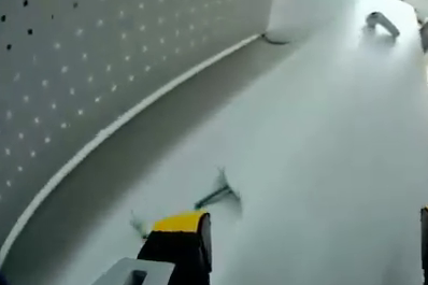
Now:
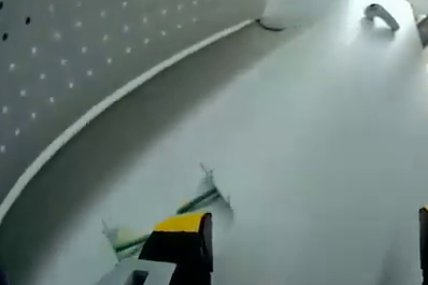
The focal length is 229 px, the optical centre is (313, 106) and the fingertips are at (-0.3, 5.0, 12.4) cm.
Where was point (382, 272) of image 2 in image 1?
[384, 272]
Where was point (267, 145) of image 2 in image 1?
[273, 149]
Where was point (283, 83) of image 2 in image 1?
[288, 93]
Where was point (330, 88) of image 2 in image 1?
[332, 96]
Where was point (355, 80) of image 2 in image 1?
[355, 87]
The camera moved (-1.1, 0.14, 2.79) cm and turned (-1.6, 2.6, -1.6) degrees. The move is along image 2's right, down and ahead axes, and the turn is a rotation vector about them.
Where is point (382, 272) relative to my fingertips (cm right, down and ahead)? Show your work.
In image 1: (384, 272)
Lens distortion: too large to triangulate
Depth by eye ≈ 14.3 cm
Right of the camera ≈ 5.6 cm
Down from the camera ≈ 13.5 cm
Offset = (right, down, depth) - fingertips = (5.6, 13.5, 14.3) - (-0.3, 5.0, 12.4) = (5.9, 8.5, 1.9) cm
Would the fingertips close on that exact spot? no
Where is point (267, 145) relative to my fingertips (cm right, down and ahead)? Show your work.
In image 1: (273, 149)
Lens distortion: small
With the camera's turn undone = (273, 149) rotated by (1.6, -2.6, 1.6) degrees = (261, 141)
Parallax in x = 261 - 267 = -6 px, too small to triangulate
Depth by eye ≈ 21.1 cm
Right of the camera = (x - centre x) * depth / focal length = (267 - 313) * 21.1 / 229 = -4.2 cm
Down from the camera = (y - centre y) * depth / focal length = (145 - 106) * 21.1 / 229 = 3.6 cm
Offset = (right, down, depth) - fingertips = (-4.2, 3.6, 21.1) - (-0.3, 5.0, 12.4) = (-3.9, -1.4, 8.7) cm
Would the fingertips close on that exact spot? no
